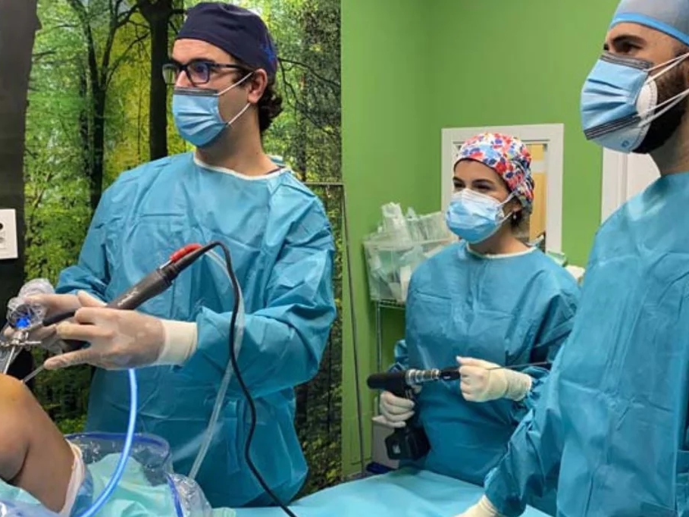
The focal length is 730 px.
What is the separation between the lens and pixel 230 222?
154cm

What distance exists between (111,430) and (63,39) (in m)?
1.07

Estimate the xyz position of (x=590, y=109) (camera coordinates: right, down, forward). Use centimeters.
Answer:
(41, -25, 122)

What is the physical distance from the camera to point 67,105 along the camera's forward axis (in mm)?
1973

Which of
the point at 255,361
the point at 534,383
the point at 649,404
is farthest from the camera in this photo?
the point at 534,383

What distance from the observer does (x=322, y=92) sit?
2.72 meters

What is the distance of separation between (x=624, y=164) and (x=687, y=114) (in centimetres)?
152

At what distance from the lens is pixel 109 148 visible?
2.08 m

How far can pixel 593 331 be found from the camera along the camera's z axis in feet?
4.02

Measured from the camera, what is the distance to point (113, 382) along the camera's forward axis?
1548 millimetres

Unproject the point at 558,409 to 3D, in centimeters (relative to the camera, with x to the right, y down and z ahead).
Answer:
(37, 26, 127)

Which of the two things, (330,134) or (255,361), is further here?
(330,134)

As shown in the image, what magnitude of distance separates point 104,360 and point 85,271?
0.47m

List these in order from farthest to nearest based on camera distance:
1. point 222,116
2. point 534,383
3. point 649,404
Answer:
point 534,383 > point 222,116 > point 649,404

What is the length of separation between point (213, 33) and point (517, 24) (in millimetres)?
1707

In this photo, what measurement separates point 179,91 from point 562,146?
1.67 m

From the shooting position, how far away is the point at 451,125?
3166 millimetres

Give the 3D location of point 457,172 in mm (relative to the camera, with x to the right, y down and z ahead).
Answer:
(335, -255, 2165)

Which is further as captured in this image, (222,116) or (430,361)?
(430,361)

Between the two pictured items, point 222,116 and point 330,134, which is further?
point 330,134

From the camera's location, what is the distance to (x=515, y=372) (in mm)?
1847

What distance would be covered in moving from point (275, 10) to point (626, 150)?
1.65 meters

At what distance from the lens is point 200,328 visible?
1291mm
